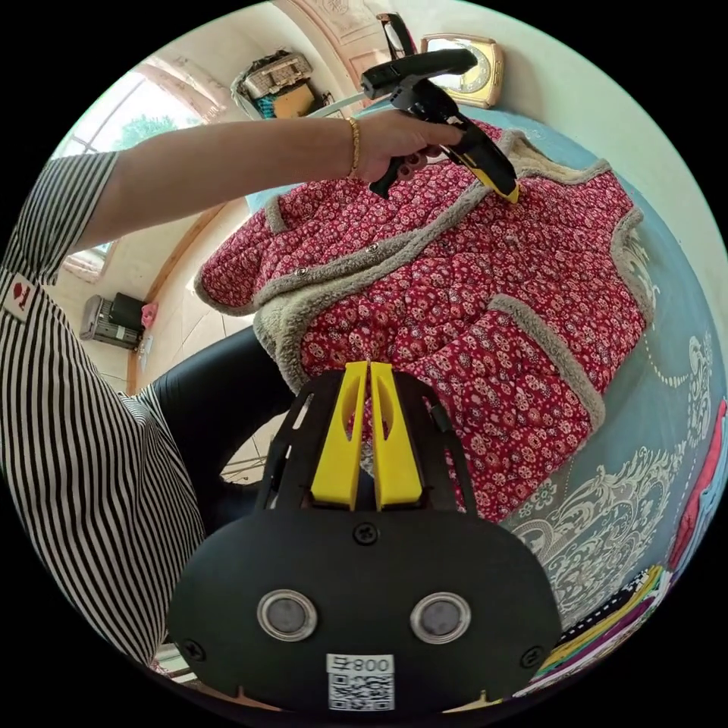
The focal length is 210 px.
> distance from camera to the spot at pixel (218, 329) in centimeters? Number only.
120.0
> What's the distance to the spot at pixel (341, 199) from the camera position in centimeters? Number only.
27.5
> please estimate depth for the spot at pixel (379, 258)
Report lengths in centimeters. Number only.
24.1
> Of the spot at pixel (499, 243) and the spot at pixel (520, 322), which is a longer way from the camera?
spot at pixel (499, 243)
